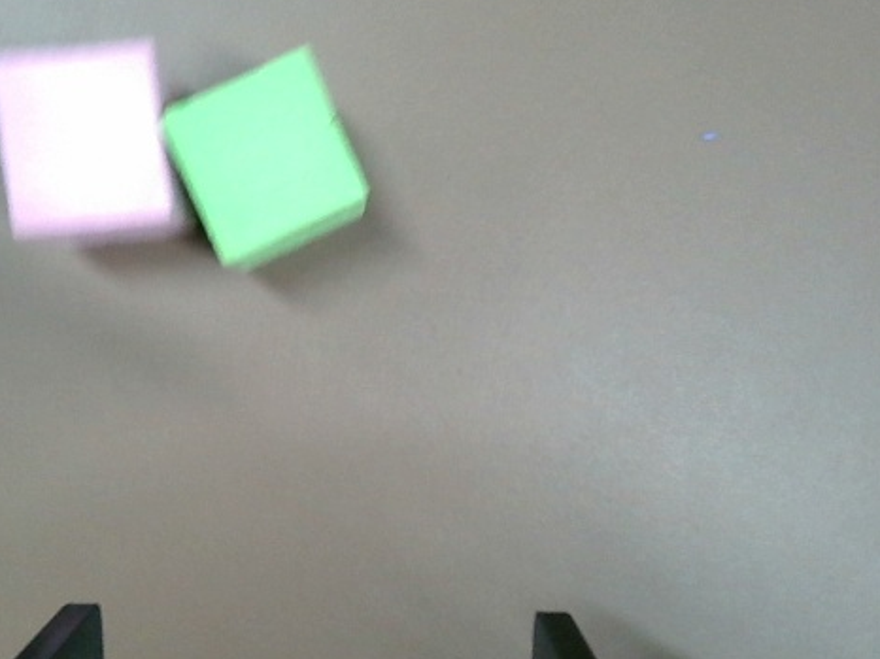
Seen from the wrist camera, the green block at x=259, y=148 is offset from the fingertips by 29mm to the left.
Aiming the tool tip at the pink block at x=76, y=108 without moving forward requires 97mm to the left and 150mm up.
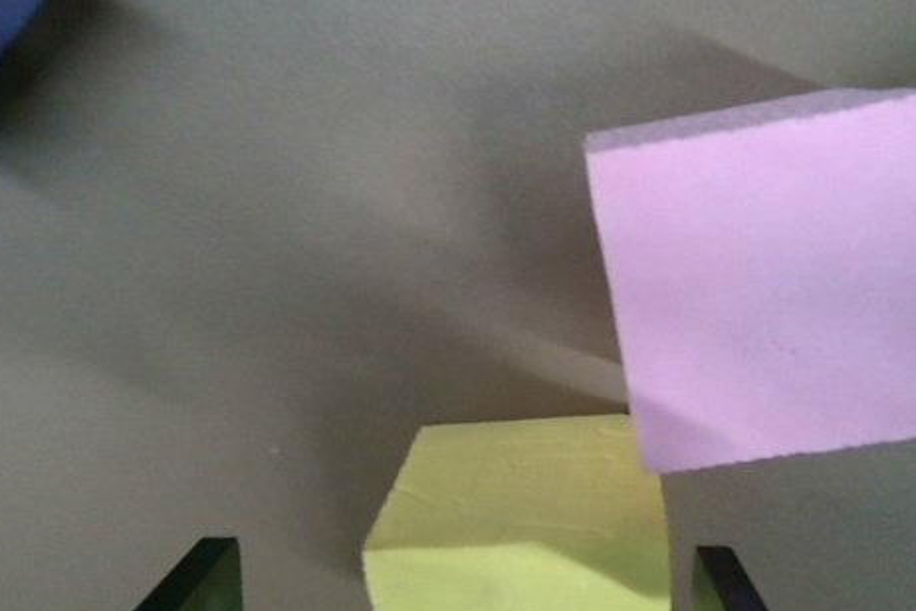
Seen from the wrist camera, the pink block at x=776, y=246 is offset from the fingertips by 56mm to the right.
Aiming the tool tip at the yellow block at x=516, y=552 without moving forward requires 11mm to the right and 10mm up.
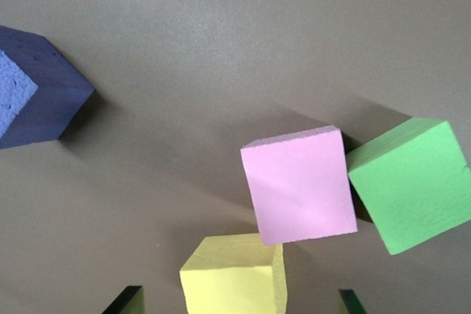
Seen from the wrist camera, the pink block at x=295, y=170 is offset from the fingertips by 31mm to the right.
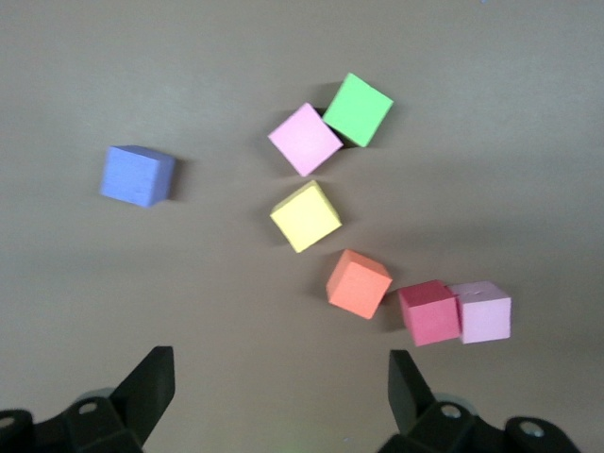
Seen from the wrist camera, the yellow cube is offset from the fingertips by 10mm to the right.
